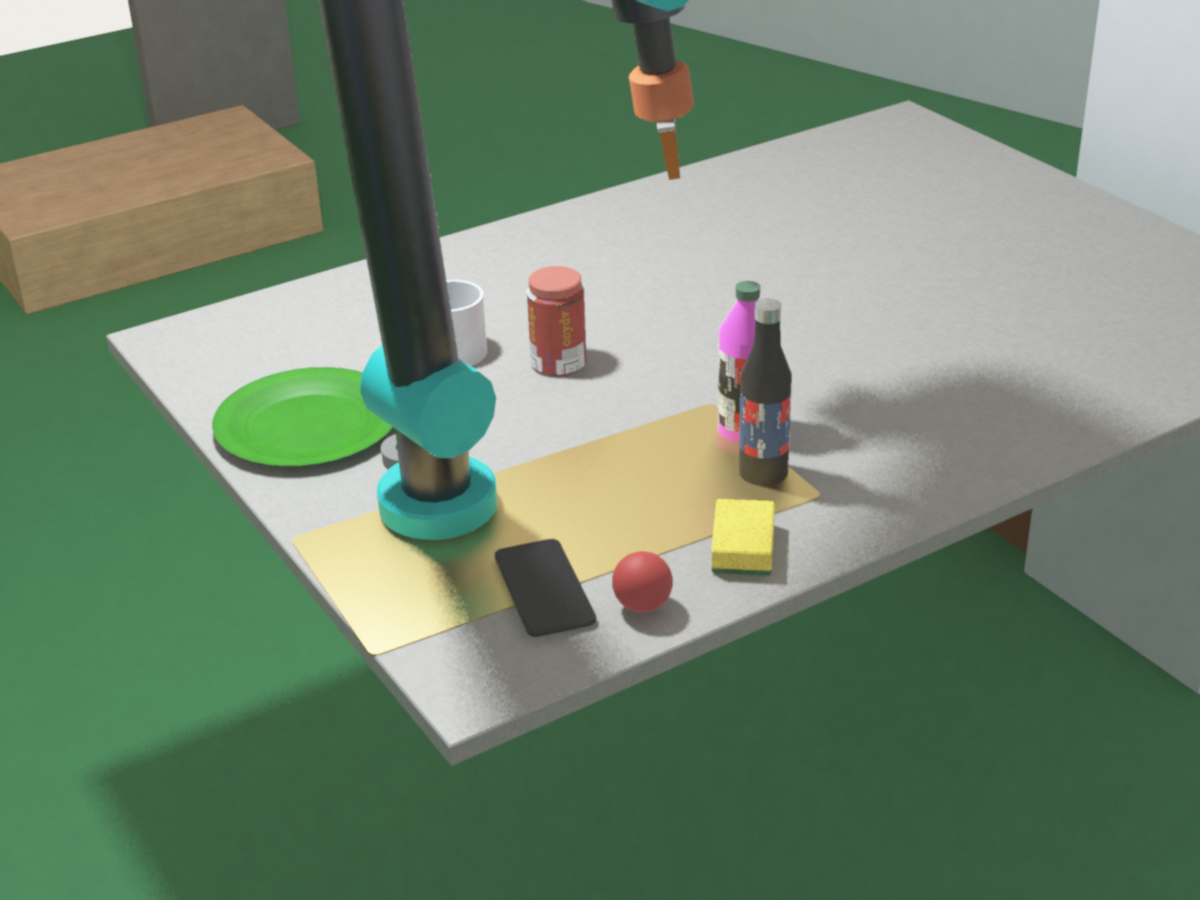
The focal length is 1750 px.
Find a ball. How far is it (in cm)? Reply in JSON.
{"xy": [642, 581], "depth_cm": 186.4}
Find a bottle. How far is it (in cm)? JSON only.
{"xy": [765, 402], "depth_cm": 203.7}
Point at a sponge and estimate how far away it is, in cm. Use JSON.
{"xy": [743, 537], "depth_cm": 196.0}
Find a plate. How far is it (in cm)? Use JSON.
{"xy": [298, 418], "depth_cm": 225.5}
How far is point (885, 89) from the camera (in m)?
5.54
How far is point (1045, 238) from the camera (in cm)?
263.9
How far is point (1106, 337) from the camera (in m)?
2.38
